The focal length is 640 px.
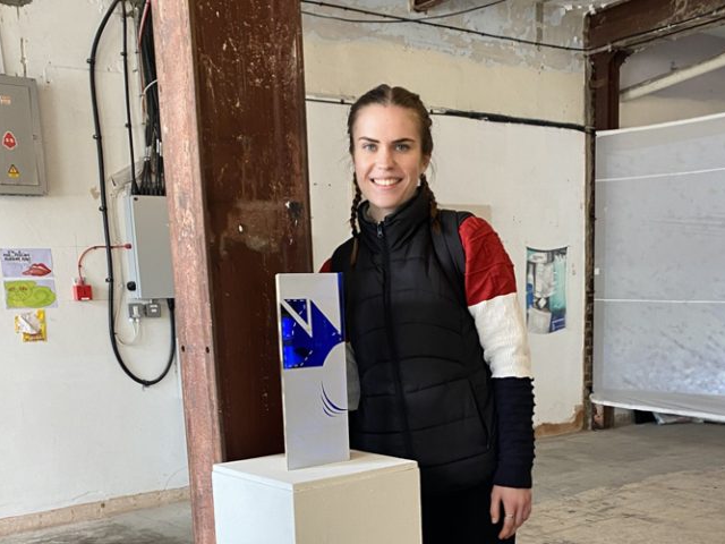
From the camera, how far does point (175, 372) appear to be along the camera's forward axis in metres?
3.24

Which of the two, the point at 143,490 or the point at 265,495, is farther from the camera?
the point at 143,490

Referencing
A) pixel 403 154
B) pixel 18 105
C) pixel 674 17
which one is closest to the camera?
pixel 403 154

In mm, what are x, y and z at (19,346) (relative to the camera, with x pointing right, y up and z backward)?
(-1544, -334, -2908)

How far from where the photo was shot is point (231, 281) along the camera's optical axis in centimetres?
104

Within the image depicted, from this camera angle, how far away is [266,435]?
108 cm

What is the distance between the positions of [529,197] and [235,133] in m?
3.53

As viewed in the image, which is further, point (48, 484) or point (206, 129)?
point (48, 484)

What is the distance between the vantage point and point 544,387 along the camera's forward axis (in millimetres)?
4398

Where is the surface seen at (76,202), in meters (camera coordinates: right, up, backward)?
(-1.34, 0.33, -3.02)

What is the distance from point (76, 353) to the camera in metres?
3.02

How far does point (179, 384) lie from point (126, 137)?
4.10 ft

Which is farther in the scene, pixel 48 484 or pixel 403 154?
pixel 48 484

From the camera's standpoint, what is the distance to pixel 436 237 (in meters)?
1.19

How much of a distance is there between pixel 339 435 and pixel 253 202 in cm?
40

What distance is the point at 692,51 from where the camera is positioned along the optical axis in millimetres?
4852

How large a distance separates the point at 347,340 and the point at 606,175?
12.5 feet

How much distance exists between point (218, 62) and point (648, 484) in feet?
10.4

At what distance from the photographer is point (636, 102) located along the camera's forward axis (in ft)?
15.5

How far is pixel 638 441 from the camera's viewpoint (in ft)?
13.8

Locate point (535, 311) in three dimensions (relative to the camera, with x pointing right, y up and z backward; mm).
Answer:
(1186, -268, -4345)

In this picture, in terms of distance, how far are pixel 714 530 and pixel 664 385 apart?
5.84 feet

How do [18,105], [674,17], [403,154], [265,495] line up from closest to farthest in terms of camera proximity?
1. [265,495]
2. [403,154]
3. [18,105]
4. [674,17]
